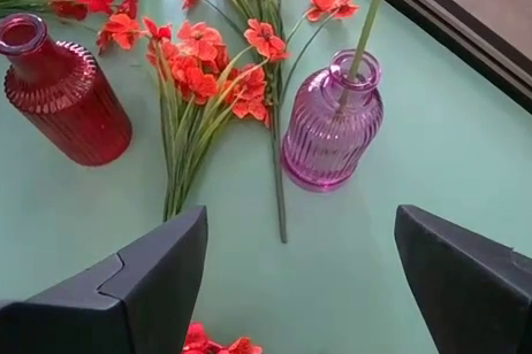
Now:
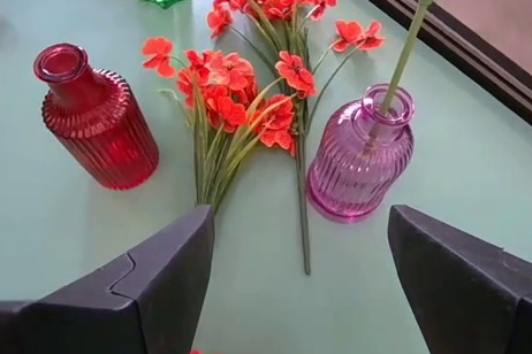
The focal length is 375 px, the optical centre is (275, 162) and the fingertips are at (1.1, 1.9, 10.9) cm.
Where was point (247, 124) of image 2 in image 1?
[217, 95]
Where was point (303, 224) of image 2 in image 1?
[278, 194]
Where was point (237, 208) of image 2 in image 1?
[212, 180]
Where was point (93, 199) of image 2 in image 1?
[66, 176]
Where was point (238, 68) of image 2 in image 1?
[207, 37]
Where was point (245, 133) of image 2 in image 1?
[216, 105]
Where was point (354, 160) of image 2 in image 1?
[323, 127]
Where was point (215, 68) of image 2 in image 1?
[183, 38]
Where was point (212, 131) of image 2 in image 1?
[182, 103]
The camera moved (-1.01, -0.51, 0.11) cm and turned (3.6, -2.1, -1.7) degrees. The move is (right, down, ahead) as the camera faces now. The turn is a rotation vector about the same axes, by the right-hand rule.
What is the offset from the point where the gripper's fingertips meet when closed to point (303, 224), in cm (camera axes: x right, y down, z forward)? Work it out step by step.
Same point in image 1: (278, 194)
Lens distortion: small
Without the rotation = (278, 194) rotated by (-3.6, 2.1, 1.7) degrees = (291, 218)
Parallax in x = 291 - 303 = -12 px
Pixels from centre = 291 - 275 = 16 px
Depth = (focal length · move right - pixels from centre · move ahead) / parallax = (375 · (-1.01) - 16 · 0.11) / (-12) = (-378.75 - 1.76) / (-12) = -380.51 / (-12) = 31.7 cm
Right of the camera = (x - centre x) · depth / focal length = (303 - 275) · 31.7 / 375 = 2.4 cm
Down from the camera = (y - centre y) · depth / focal length = (224 - 162) · 31.7 / 375 = 5.2 cm
Offset = (right, down, depth) - fingertips = (2.4, 5.2, 31.7) - (1.1, 1.9, 10.9) = (1.3, 3.3, 20.8) cm
Between the fingers? no
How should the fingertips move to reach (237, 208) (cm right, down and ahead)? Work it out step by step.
Same point in image 1: (212, 180)
Lens distortion: small
Without the rotation = (212, 180) rotated by (-3.6, 2.1, 1.7) degrees = (225, 202)
Parallax in x = 225 - 237 = -12 px
Pixels from centre = 225 - 275 = -50 px
Depth = (focal length · move right - pixels from centre · move ahead) / parallax = (375 · (-1.01) - (-50) · 0.11) / (-12) = (-378.75 - (-5.5)) / (-12) = -373.25 / (-12) = 31.1 cm
Right of the camera = (x - centre x) · depth / focal length = (237 - 275) · 31.1 / 375 = -3.2 cm
Down from the camera = (y - centre y) · depth / focal length = (208 - 162) · 31.1 / 375 = 3.8 cm
Offset = (right, down, depth) - fingertips = (-3.2, 3.8, 31.1) - (1.1, 1.9, 10.9) = (-4.3, 1.9, 20.2) cm
Between the fingers? no
